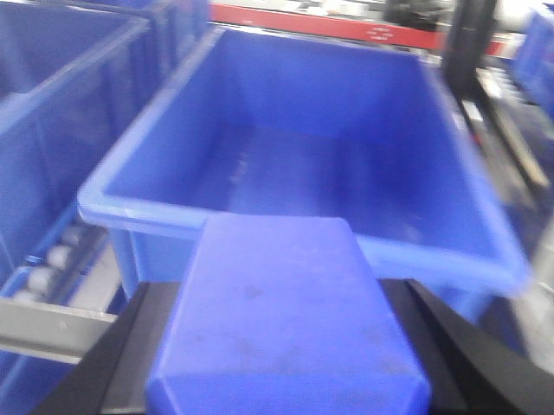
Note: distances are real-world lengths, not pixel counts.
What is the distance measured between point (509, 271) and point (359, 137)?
47.1 centimetres

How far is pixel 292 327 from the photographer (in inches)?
2.92

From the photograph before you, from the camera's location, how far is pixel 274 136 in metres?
0.75

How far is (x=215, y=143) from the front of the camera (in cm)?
70.2

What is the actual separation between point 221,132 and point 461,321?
0.67 metres

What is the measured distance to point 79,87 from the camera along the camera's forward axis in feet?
1.69

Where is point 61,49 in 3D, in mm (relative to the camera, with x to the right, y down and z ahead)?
(-374, -251, 755)

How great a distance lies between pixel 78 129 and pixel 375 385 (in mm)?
550

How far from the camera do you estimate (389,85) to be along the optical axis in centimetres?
70.0

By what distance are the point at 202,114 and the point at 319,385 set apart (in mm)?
589

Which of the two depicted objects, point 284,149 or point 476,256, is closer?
point 476,256

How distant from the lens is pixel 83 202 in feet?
1.10

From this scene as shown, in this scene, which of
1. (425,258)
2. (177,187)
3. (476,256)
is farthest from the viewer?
(177,187)

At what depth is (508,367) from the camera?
0.243 feet

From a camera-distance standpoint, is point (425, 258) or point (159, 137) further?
point (159, 137)

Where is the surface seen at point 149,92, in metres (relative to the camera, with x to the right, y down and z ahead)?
(-0.205, -0.164, 0.697)

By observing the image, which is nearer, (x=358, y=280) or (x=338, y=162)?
(x=358, y=280)

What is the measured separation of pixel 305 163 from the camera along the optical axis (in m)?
0.69

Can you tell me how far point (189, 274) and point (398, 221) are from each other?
539 mm

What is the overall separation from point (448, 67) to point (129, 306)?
85.7cm

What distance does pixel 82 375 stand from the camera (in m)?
0.07

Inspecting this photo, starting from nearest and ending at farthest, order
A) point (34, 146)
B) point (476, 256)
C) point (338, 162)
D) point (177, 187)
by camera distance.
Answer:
point (476, 256) → point (34, 146) → point (177, 187) → point (338, 162)

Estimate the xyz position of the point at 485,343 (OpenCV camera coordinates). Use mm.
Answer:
(39, 28, 81)
